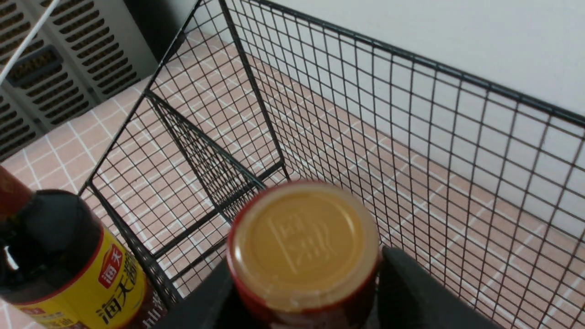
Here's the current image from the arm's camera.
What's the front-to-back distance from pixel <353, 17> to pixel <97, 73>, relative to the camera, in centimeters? 41.1
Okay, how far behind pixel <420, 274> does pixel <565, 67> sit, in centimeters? 19.2
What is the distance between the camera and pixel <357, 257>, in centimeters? 8.4
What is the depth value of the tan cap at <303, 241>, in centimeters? 8.7
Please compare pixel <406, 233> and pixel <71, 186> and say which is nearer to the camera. pixel <406, 233>
